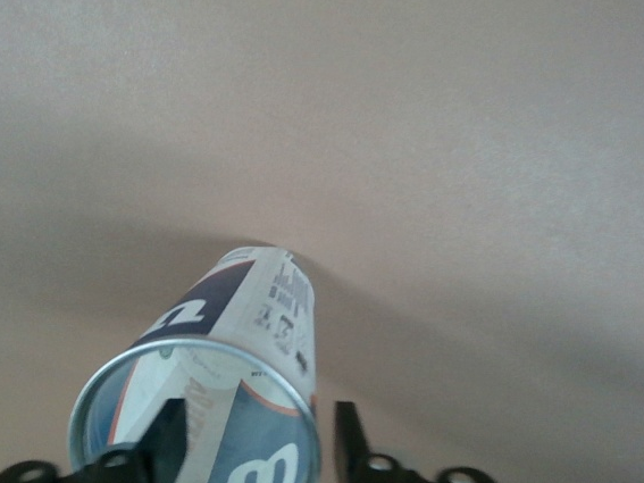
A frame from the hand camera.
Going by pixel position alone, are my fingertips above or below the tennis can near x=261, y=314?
below
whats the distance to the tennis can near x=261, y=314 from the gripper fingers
0.047 m
